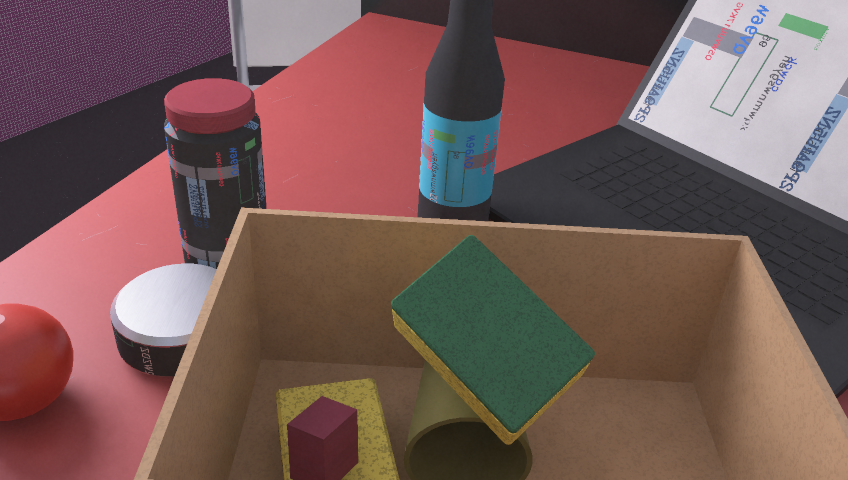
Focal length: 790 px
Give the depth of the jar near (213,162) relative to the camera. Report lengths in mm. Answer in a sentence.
In this image, the depth of the jar near (213,162) is roughly 522 millimetres.
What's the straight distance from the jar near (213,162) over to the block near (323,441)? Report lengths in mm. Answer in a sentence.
The direct distance between the jar near (213,162) and the block near (323,441) works out to 224 millimetres.
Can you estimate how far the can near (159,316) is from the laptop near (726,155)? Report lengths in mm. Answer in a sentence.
The distance from the laptop near (726,155) to the can near (159,316) is 533 millimetres.
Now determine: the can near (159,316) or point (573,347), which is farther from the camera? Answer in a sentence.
Measured from the camera, the farther of the can near (159,316) and point (573,347) is the can near (159,316).
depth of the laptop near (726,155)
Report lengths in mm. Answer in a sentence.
The z-distance from the camera to the laptop near (726,155) is 753 millimetres.
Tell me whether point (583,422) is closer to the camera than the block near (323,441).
No.
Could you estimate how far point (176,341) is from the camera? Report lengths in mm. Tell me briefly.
The depth of point (176,341) is 497 millimetres.
